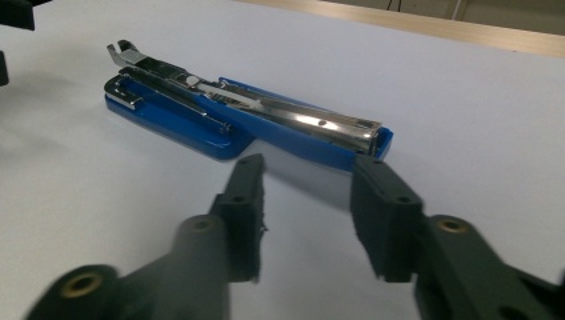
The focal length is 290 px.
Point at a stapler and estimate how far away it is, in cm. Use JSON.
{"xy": [247, 114], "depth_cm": 15.6}
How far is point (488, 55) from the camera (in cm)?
23.8
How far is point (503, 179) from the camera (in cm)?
15.4
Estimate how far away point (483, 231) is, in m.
0.135
